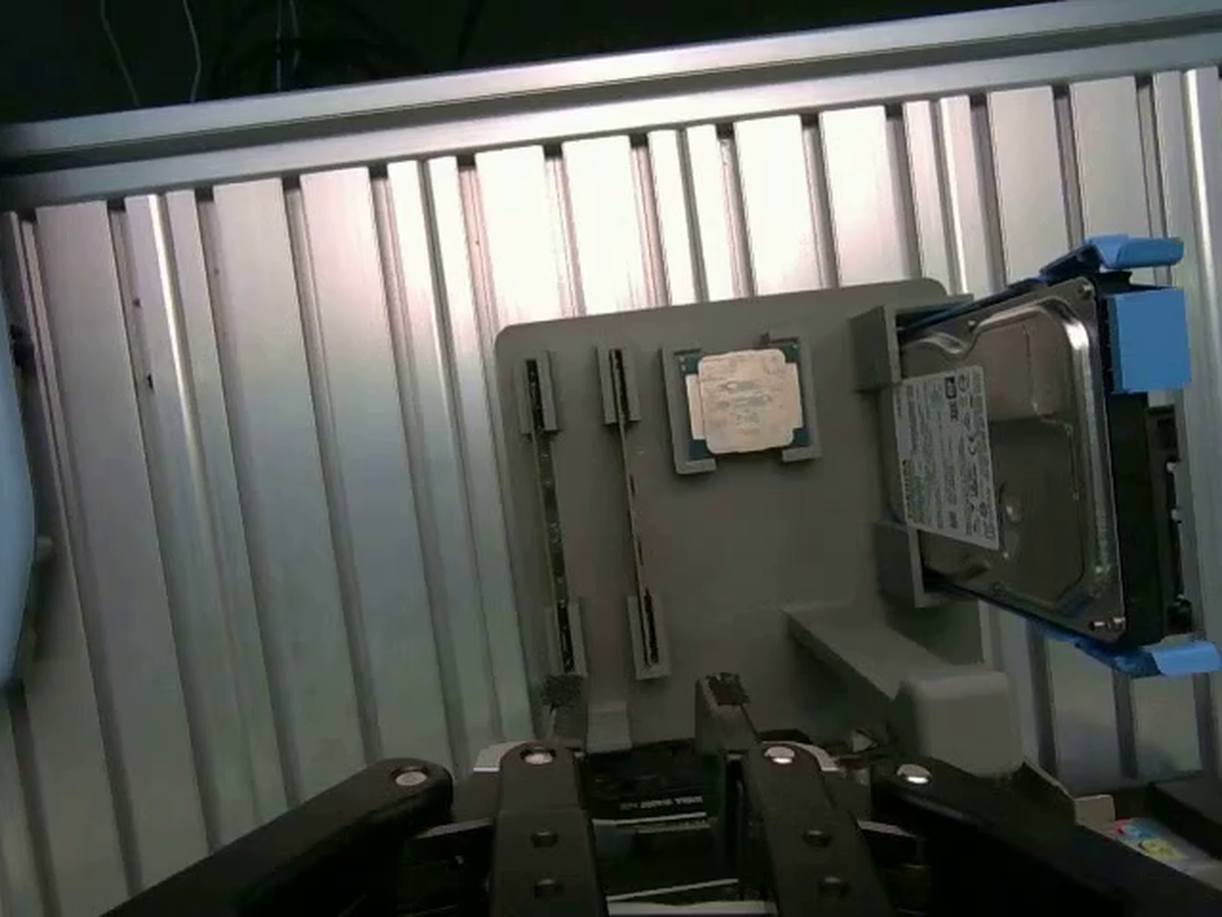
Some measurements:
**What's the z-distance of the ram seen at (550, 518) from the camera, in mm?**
329 millimetres.

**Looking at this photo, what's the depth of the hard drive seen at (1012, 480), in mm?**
236 millimetres.

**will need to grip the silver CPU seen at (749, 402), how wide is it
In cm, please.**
5.0 centimetres.

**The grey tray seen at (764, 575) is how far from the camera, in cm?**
34.3 centimetres.

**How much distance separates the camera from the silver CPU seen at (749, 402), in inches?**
12.9 inches.

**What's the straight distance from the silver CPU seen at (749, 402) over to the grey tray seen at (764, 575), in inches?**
3.1 inches.

